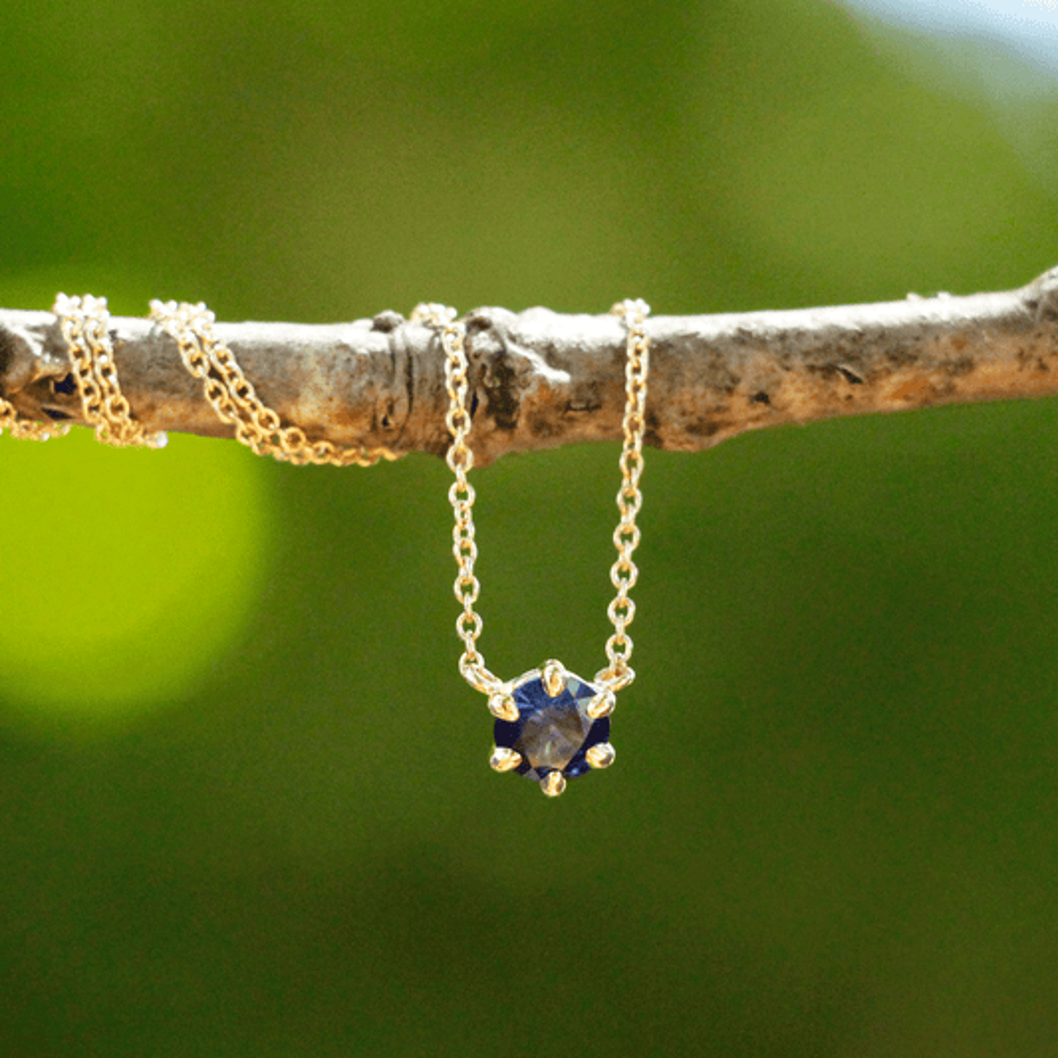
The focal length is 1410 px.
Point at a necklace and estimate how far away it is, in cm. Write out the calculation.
Position in the image: (546, 693)
Edges: (554, 793), (614, 308)
Size in the image = sqrt((614 - 554)^2 + (793 - 308)^2) = 489 px
True size ≈ 2.2 cm
Distance = focal length * true size / size in the image = 1410 * 2.2 / 489 = 6.3 cm
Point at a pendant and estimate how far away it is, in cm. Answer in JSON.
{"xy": [552, 727], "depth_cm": 6.4}
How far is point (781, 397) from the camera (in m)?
0.060
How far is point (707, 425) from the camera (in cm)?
6.0
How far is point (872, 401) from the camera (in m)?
0.060
